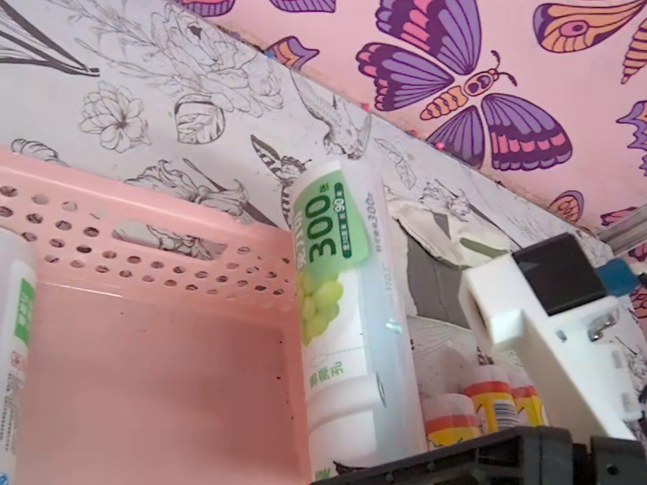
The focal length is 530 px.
| white bracket position in the image | (548, 339) |
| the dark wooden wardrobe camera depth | not in the image |
| the surface at (494, 28) depth estimate | 62.4 cm |
